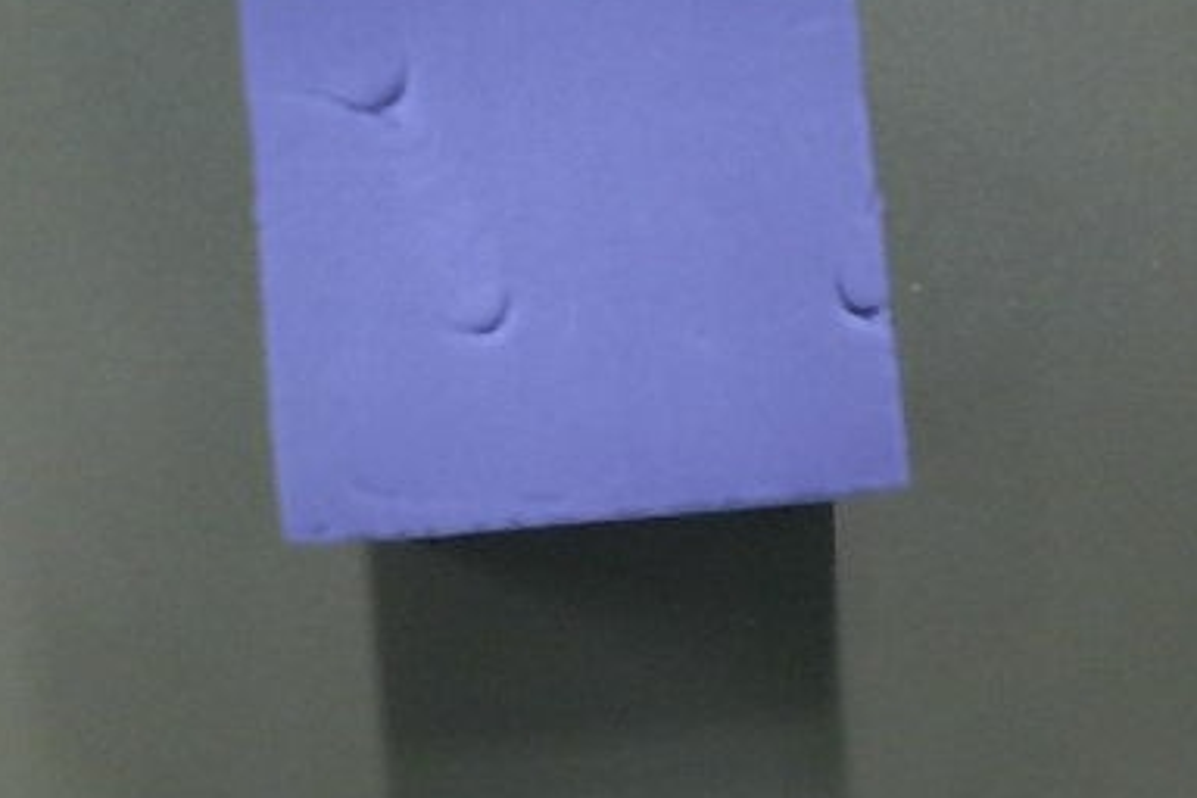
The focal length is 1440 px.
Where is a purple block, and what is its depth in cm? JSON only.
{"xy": [572, 197], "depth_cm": 14.0}
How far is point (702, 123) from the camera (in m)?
0.140
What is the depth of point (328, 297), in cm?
14.0
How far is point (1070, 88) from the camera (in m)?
0.201
